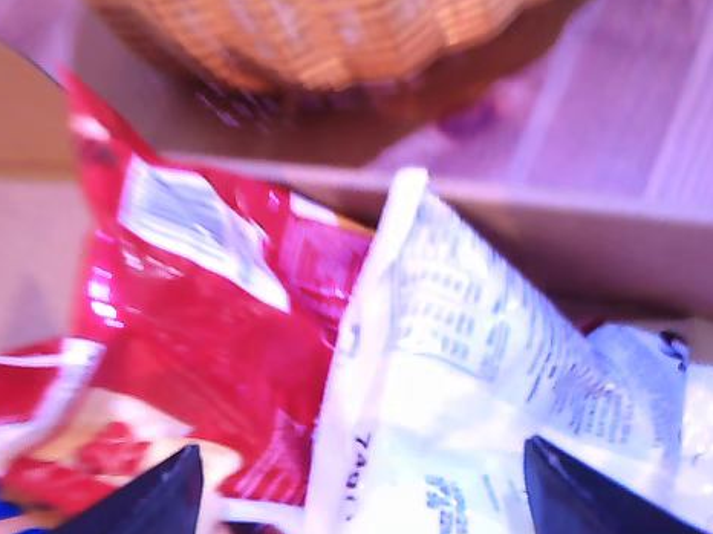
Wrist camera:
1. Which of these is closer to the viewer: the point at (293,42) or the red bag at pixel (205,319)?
The red bag at pixel (205,319).
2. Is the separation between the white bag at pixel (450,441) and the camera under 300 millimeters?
Yes.
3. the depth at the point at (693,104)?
25.0 centimeters.
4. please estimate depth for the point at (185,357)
15.3 centimeters.
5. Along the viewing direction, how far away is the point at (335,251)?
20.1 centimeters.
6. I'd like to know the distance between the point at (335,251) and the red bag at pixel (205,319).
5.4 centimeters.
